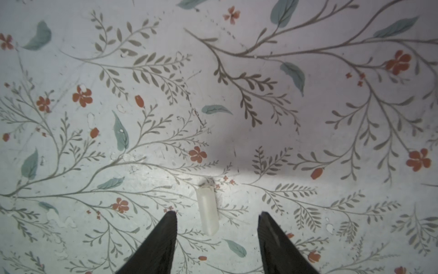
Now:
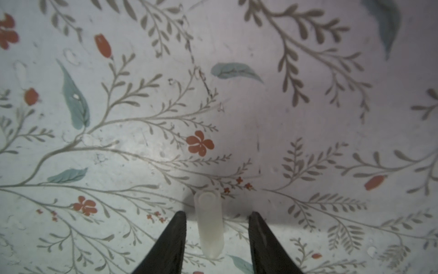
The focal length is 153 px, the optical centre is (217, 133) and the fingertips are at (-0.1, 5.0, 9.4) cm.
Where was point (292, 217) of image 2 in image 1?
[266, 204]
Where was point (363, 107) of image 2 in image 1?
[296, 124]
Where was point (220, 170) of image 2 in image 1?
[212, 172]
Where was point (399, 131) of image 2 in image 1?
[322, 137]
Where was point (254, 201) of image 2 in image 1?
[237, 192]
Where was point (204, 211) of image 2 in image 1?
[203, 203]
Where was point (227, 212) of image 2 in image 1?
[220, 202]
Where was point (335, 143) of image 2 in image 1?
[283, 148]
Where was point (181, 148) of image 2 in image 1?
[186, 158]
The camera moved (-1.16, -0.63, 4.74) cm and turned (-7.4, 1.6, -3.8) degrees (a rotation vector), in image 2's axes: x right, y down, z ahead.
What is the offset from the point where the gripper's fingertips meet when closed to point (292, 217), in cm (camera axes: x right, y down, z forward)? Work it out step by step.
Same point in image 1: (266, 204)
Lens distortion: small
Corrected for the turn = (266, 204) rotated by (7.4, -1.6, 3.8) degrees = (255, 183)
Disparity in x = 255 - 292 = -37 px
Pixels from centre = 255 - 217 = 38 px
Depth = (focal length * move right - pixels from centre * move ahead) / disparity = (153 * (-1.16) - 38 * 4.74) / (-37) = (-177.48 - 180.12) / (-37) = -357.6 / (-37) = 9.7 cm
Right of the camera: about 4.7 cm
Down from the camera: about 5.0 cm
Offset = (right, down, depth) - fingertips = (4.7, 5.0, 9.7) - (-0.1, 5.0, 9.4) = (4.8, 0.0, 0.3) cm
Is that point where the fingertips would close? maybe
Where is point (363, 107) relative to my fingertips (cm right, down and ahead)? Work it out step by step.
Same point in image 1: (296, 124)
Lens distortion: small
Corrected for the turn = (296, 124) rotated by (7.4, -1.6, 3.8) degrees = (293, 109)
Disparity in x = 293 - 363 = -70 px
Pixels from centre = 293 - 217 = 76 px
Depth = (focal length * move right - pixels from centre * move ahead) / disparity = (153 * (-1.16) - 76 * 4.74) / (-70) = (-177.48 - 360.24) / (-70) = -537.72 / (-70) = 7.7 cm
Right of the camera = (x - centre x) * depth / focal length = (363 - 217) * 7.7 / 153 = 7.3 cm
Down from the camera = (y - centre y) * depth / focal length = (107 - 133) * 7.7 / 153 = -1.3 cm
Offset = (right, down, depth) - fingertips = (7.3, -1.3, 7.7) - (-0.1, 5.0, 9.4) = (7.4, -6.3, -1.7) cm
Is that point where the fingertips would close? no
